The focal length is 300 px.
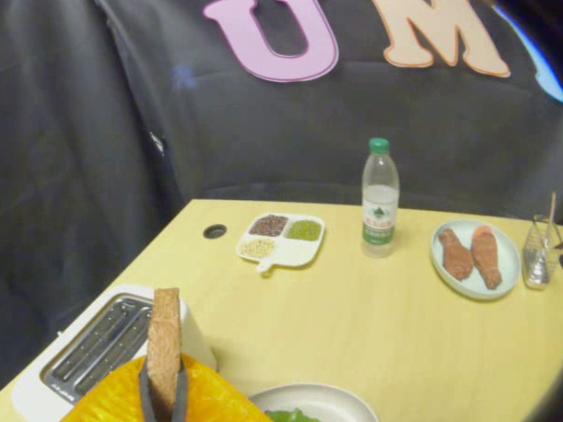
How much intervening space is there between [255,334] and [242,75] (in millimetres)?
638

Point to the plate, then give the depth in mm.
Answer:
(354, 415), 270 mm

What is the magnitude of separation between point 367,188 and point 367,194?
0.042 ft

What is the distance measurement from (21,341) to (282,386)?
0.719m

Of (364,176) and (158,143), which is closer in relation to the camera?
(364,176)

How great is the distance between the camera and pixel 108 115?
0.682 metres

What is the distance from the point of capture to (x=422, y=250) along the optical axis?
53.6 centimetres

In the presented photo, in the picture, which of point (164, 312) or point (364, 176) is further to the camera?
point (364, 176)

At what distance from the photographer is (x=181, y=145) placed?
0.801 m

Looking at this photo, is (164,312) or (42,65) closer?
(164,312)

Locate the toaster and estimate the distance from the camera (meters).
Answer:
(86, 350), 0.215 meters

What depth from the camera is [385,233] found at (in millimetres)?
500

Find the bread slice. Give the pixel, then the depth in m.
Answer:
(164,345), 0.110 m

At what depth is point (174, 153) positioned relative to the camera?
0.808m

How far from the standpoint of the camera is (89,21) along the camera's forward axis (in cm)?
56.2

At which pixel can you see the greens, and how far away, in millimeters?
(300,421), 257 millimeters

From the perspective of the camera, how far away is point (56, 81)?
0.567 meters

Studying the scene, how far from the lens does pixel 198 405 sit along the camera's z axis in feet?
0.267

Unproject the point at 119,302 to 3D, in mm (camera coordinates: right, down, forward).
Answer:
(-171, 115, 278)

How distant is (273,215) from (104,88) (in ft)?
1.899

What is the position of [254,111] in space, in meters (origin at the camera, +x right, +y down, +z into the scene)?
(-0.049, -0.285, 0.722)
